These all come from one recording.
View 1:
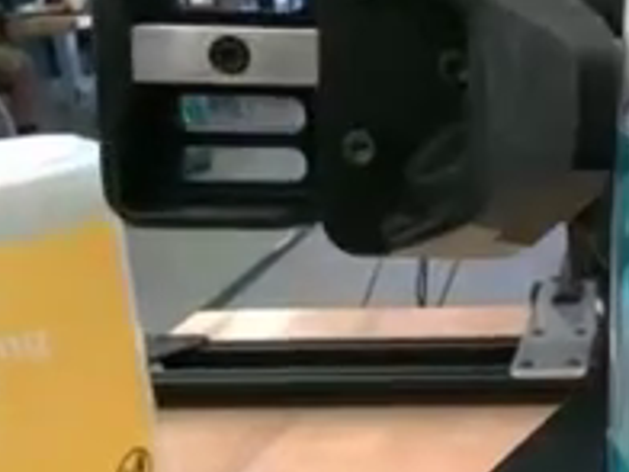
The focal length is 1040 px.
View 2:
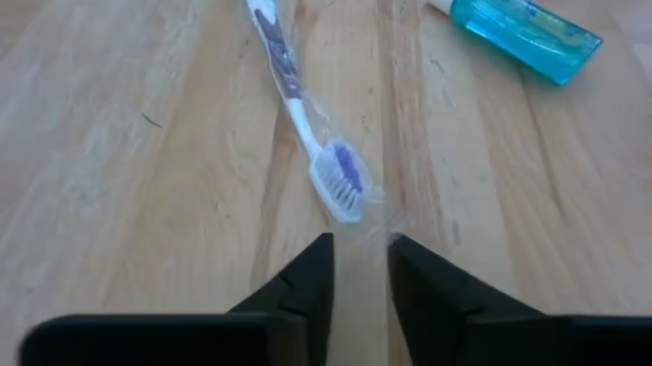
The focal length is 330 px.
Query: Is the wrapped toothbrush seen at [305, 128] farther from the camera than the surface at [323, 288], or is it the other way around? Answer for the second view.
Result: wrapped toothbrush seen at [305, 128]
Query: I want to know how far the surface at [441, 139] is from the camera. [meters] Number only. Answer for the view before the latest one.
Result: 0.156
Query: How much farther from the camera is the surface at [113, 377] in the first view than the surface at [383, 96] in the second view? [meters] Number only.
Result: 0.371
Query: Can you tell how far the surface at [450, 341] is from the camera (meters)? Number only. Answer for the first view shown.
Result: 0.743
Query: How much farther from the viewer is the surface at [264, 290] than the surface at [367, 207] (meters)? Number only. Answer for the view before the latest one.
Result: 3.333
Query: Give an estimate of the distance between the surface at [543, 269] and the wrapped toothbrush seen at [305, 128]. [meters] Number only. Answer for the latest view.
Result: 0.109
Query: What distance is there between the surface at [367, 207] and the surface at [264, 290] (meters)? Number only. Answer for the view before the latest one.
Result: 3.341
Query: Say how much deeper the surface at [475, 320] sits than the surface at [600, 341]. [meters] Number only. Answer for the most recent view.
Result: 0.020
